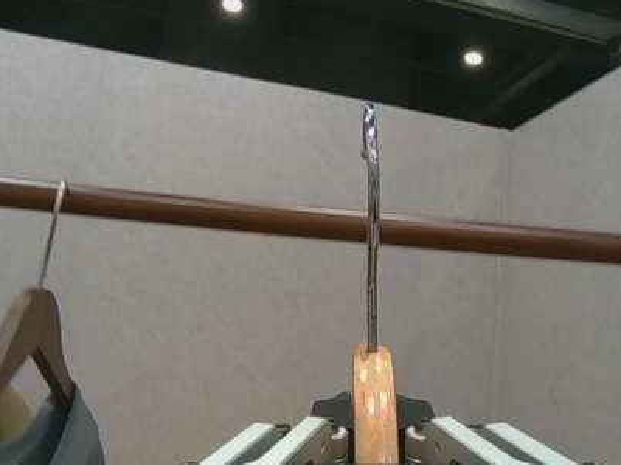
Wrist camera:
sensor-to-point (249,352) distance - 101.6 centimetres
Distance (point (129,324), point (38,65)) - 44.2 centimetres
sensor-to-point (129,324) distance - 99.2 centimetres
